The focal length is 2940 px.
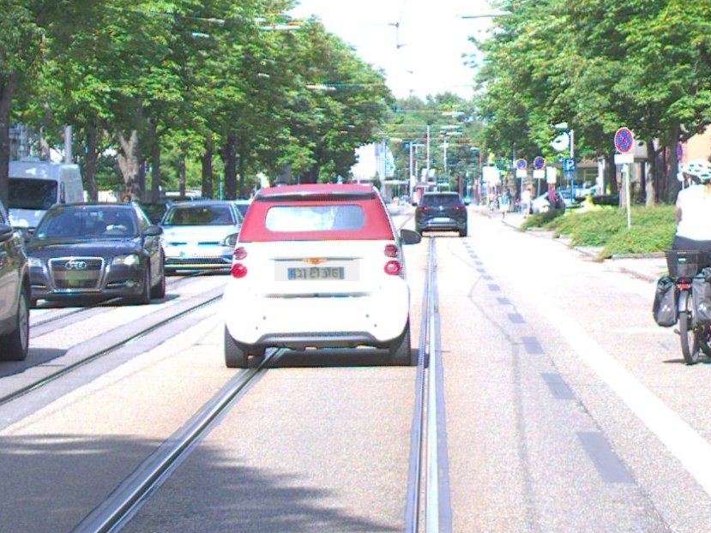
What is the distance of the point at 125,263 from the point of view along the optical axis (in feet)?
129

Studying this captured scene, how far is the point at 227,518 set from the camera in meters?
13.7

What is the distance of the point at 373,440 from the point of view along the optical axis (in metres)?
17.5

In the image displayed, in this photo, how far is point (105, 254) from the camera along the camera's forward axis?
39.2m

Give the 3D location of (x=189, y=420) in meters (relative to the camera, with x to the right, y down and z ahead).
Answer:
(-1.09, 1.00, 19.21)

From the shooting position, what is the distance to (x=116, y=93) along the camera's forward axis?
263 ft

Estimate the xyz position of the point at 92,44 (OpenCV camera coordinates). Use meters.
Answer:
(-6.08, -5.08, 67.88)

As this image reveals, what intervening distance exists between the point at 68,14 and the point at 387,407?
4342 centimetres

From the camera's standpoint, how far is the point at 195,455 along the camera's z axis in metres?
16.7

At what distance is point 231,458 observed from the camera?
16.5 m

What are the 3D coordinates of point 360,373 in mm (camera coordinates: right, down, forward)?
(39, 854, 23592)

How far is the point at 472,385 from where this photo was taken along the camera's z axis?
2224 cm

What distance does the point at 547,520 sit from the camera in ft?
44.3

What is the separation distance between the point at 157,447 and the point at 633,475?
120 inches

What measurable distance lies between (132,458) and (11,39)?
4242cm

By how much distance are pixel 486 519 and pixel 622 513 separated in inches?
27.8
